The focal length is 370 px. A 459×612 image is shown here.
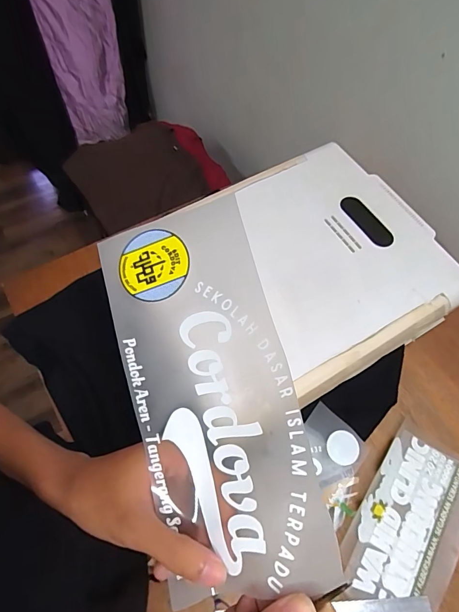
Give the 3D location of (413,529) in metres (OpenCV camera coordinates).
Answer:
(0.306, 0.372, 0.617)

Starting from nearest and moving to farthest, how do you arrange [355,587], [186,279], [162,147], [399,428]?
[186,279] < [355,587] < [399,428] < [162,147]

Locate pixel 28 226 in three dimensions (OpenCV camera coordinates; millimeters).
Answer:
(-974, -387, 1790)

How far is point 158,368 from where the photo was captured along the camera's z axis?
0.840 ft

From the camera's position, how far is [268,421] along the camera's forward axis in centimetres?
22.7

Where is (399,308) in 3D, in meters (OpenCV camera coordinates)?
(0.276, 0.004, 0.609)

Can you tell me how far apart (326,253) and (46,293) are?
23.22 inches

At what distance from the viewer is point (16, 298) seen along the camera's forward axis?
31.28 inches

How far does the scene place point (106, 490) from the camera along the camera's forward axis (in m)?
0.237

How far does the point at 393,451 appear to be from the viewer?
0.661m

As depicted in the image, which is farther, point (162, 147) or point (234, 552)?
point (162, 147)

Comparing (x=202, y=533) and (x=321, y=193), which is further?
(x=321, y=193)

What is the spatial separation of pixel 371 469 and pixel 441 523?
0.468 feet

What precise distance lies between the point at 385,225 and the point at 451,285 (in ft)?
0.501

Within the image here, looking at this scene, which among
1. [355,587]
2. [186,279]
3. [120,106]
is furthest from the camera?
[120,106]

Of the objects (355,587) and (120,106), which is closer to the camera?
(355,587)

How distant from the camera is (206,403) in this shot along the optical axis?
0.246 meters

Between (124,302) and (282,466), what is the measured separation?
15.4 cm

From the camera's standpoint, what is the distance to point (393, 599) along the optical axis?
0.569 m

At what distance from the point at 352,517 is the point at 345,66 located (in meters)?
1.559

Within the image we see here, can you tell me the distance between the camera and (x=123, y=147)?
4.187 ft

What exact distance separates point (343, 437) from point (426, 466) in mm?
178

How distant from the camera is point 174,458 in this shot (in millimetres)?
243
